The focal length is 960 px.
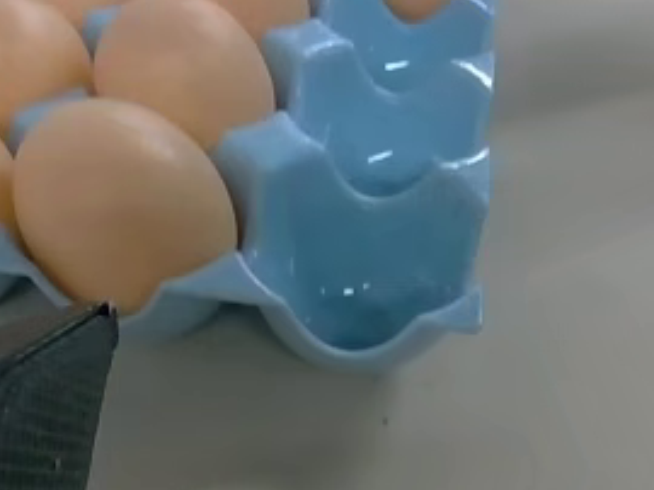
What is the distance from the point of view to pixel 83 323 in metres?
0.095

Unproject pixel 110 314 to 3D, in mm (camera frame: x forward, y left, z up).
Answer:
(104, 23, -8)

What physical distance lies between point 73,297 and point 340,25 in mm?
113

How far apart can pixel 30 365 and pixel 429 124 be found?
16.4 cm

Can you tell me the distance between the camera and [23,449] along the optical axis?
0.076 meters

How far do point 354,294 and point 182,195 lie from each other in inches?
1.64

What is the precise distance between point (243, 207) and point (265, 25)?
77 mm

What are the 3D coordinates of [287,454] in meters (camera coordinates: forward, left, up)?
(0.181, 0.008, -0.040)

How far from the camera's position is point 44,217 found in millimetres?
180

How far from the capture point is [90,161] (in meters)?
0.180

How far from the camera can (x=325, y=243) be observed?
19.7 cm

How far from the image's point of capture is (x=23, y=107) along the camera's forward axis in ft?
0.706

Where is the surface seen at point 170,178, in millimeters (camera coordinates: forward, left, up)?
(179, 29, 12)

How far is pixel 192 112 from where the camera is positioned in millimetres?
206

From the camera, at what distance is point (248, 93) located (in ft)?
0.684

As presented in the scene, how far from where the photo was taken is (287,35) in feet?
0.778
